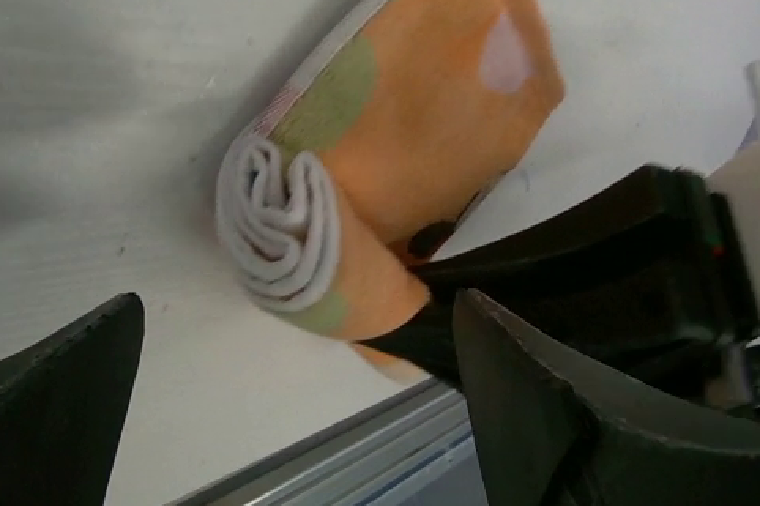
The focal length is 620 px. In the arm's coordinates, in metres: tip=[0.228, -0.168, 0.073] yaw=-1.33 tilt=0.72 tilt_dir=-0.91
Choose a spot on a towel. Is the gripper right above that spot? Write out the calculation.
Towel: at (429, 92)
Going straight down, the gripper lands at: (171, 184)
Error right in the picture ≈ 0.090 m
Error up in the picture ≈ 0.015 m
Picture right, in the arm's axes = (cos(yaw), sin(yaw)) = (cos(-1.33), sin(-1.33)) = (0.238, -0.971)
Picture up, in the arm's axes = (-sin(yaw), cos(yaw)) = (0.971, 0.238)
Move = error right · picture right + error up · picture up = 0.090 · (0.238, -0.971) + 0.015 · (0.971, 0.238) = (0.036, -0.084) m
Target = tip + move = (0.228, -0.168) + (0.036, -0.084) = (0.264, -0.252) m
Length of the move = √(0.036² + (-0.084)²) = 0.091 m
Lined up (within 0.02 m)? 0.091 ≥ 0.02, so no
